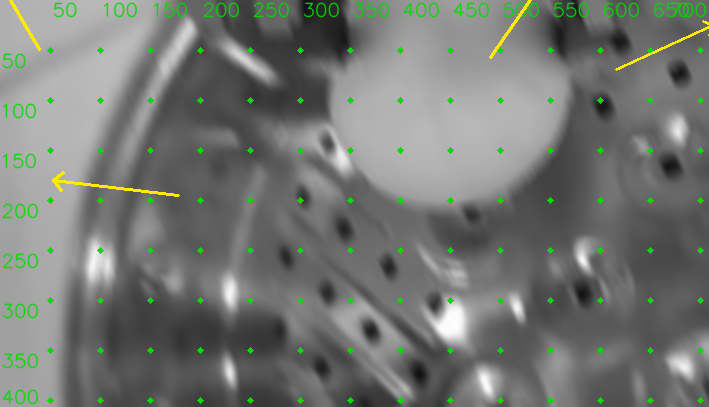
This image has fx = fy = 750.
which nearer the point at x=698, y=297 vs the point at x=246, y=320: point at x=698, y=297
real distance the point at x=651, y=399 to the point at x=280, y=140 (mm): 161
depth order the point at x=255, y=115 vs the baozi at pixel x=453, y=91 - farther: point at x=255, y=115
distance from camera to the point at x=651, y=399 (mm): 212
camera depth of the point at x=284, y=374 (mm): 274
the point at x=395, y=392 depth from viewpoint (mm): 254
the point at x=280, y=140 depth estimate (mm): 289
